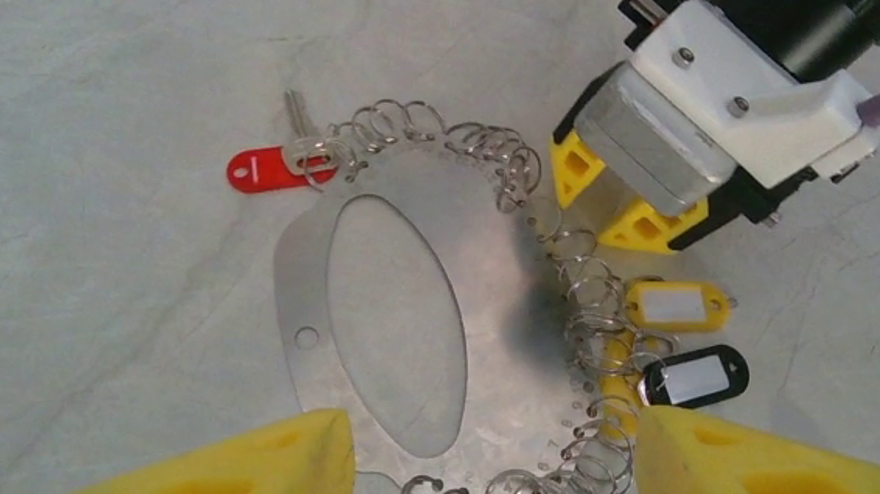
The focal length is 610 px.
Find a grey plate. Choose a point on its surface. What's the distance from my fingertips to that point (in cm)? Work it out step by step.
Where the fingertips would meet: pixel (493, 439), depth ~ 9.3 cm
Grey plate: pixel (523, 407), depth ~ 23.9 cm
Ahead = object depth - fingertip depth = 23.9 - 9.3 = 14.6 cm
Right of the fingertips ~ 1.3 cm
Down from the fingertips ~ 4.3 cm
Straight-line distance = sqrt(ahead**2 + right**2 + down**2) = sqrt(14.6**2 + 1.3**2 + 4.3**2) = 15.3 cm
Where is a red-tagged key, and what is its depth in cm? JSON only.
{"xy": [257, 171], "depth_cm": 27.2}
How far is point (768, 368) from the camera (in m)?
0.264
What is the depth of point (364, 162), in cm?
28.5
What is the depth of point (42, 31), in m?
0.295
